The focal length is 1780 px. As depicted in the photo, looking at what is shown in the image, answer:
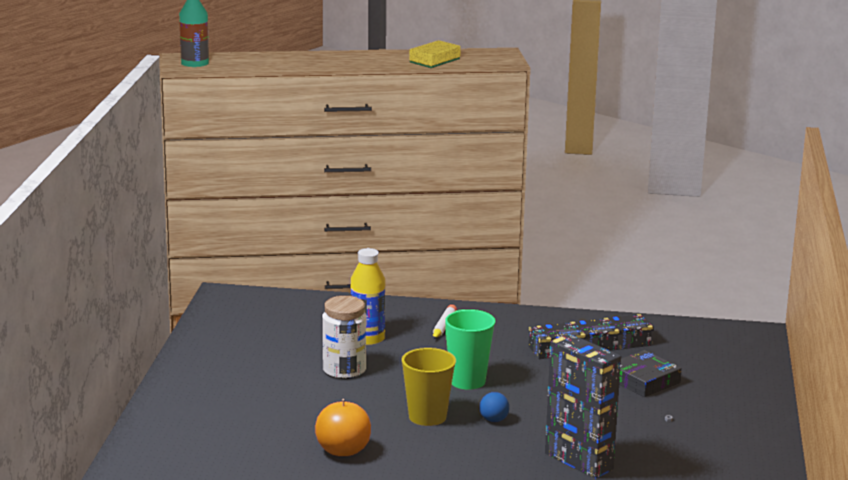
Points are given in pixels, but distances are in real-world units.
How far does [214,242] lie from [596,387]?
6.984 ft

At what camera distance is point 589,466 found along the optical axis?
7.941 ft

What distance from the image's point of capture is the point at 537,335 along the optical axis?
2.754 metres

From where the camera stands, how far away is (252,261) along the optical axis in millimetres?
4389

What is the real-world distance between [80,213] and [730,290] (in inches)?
112.03

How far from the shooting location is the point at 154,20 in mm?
6409

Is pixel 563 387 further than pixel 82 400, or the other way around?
pixel 82 400

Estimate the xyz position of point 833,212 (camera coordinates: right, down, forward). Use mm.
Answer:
(562, -38, 2441)

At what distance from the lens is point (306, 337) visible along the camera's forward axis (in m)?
2.812

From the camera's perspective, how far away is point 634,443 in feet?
8.242

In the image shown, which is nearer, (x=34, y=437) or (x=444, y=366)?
(x=34, y=437)

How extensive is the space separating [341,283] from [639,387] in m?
1.875

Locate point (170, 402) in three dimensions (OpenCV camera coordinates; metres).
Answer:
(-0.371, 0.238, 2.601)

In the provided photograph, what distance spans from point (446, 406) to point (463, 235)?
1898mm

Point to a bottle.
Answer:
(370, 294)

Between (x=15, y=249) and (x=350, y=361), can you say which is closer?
(x=15, y=249)

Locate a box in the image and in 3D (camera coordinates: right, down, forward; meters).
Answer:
(648, 373), at (0.336, 0.200, 2.658)

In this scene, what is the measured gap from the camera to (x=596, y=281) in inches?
199.00

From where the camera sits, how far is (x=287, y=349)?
2.771 m
